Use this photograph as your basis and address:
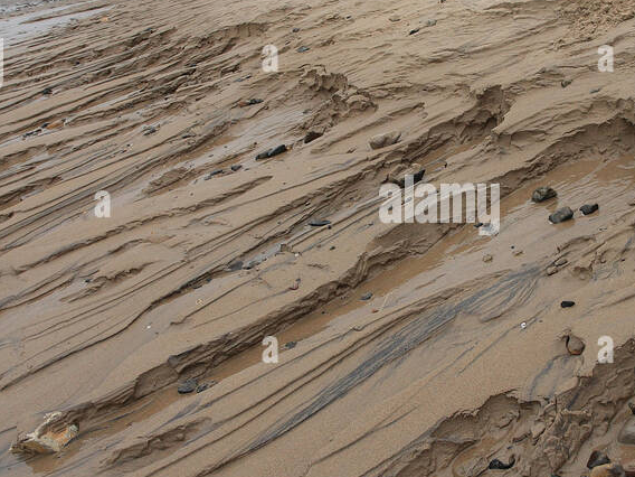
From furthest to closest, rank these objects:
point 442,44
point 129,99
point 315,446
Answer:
point 129,99, point 442,44, point 315,446

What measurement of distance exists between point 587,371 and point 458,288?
984 millimetres

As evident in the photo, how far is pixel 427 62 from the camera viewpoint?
6.45m

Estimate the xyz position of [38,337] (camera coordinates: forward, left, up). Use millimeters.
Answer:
(4925, 1536, -559)

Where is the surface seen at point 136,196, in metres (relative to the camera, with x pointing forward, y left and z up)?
(6.49, 1.32, 0.31)

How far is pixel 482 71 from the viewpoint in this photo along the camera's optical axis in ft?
19.7

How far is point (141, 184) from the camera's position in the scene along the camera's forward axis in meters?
6.68

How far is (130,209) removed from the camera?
616 centimetres

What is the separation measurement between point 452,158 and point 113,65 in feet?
20.2

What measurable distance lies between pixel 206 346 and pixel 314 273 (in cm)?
73

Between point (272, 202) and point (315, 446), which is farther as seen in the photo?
point (272, 202)

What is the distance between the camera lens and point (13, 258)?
19.8 ft

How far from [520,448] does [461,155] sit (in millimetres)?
2611

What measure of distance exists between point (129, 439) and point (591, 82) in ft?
11.9

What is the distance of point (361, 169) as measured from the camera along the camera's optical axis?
5.53 meters

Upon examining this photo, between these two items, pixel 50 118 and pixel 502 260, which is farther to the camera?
pixel 50 118

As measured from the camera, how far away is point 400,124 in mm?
5918

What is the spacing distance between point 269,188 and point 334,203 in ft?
1.73

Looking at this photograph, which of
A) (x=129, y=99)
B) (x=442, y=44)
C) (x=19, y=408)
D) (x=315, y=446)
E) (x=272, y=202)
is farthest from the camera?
(x=129, y=99)

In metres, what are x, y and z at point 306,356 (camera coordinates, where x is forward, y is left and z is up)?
(4.05, 0.04, -0.57)

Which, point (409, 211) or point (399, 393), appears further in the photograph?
point (409, 211)

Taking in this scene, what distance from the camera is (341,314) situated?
441cm

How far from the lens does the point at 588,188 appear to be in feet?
15.6
